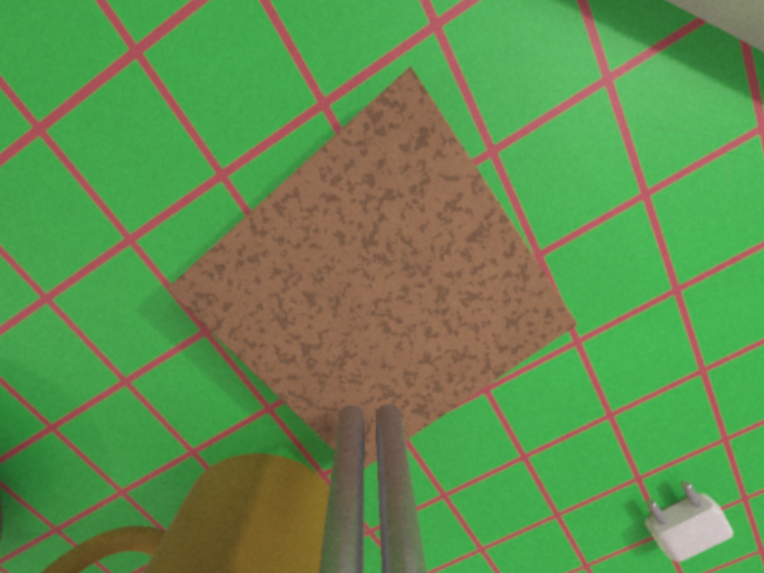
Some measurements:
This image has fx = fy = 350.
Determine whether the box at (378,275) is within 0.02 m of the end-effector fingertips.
No.

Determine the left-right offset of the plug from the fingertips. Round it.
Maybe 0.16 m right.

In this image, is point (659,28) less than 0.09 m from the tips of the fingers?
No.

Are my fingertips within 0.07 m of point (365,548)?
No.

